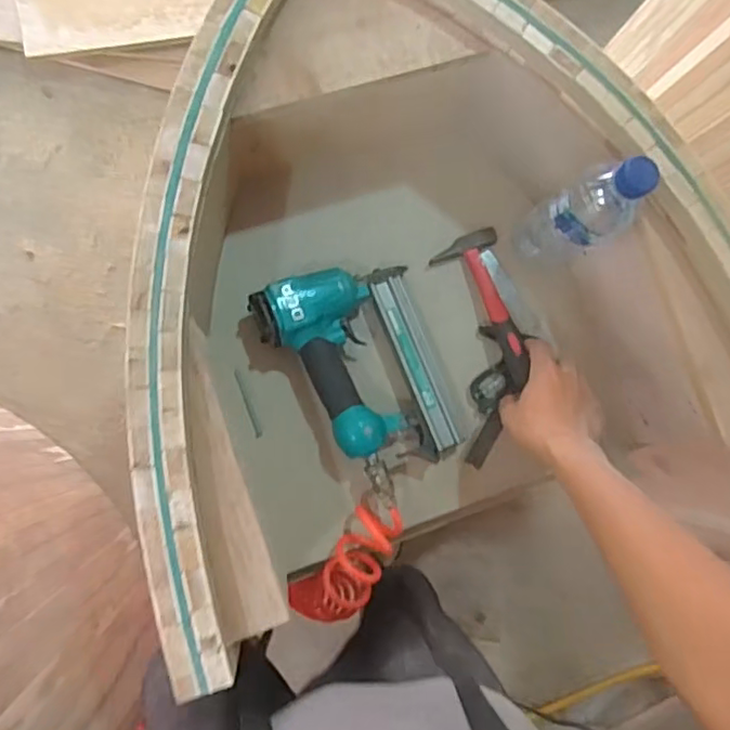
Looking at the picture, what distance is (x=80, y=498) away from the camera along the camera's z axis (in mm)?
1121

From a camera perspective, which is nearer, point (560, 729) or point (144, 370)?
point (144, 370)

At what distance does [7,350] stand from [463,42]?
3.870 ft

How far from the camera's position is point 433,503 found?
0.719 m

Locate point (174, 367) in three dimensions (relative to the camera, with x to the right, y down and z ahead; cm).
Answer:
(-14.6, 0.2, 49.3)

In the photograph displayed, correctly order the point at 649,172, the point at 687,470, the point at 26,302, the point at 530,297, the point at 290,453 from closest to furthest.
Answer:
the point at 649,172, the point at 290,453, the point at 530,297, the point at 687,470, the point at 26,302

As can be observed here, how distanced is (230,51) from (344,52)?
0.108 m

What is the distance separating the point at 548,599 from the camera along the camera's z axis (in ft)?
4.666

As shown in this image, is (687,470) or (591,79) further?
(687,470)

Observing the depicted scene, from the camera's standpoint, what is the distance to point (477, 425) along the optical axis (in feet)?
2.359

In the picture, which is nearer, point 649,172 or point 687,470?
point 649,172

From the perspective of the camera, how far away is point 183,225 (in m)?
0.505

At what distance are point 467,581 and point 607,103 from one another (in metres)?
1.117

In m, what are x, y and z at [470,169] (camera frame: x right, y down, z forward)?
(0.129, -0.240, 0.786)

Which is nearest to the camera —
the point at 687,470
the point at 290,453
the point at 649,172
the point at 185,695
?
the point at 185,695

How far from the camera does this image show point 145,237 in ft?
1.633

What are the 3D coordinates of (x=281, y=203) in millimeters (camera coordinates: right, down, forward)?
(-94, -181, 716)

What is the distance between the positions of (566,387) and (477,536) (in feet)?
2.902

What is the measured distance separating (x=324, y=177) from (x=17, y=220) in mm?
983

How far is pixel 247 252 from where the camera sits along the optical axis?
71.0 cm

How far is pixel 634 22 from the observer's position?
1.173m

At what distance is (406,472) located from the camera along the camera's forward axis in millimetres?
713

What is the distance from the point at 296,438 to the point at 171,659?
0.890ft
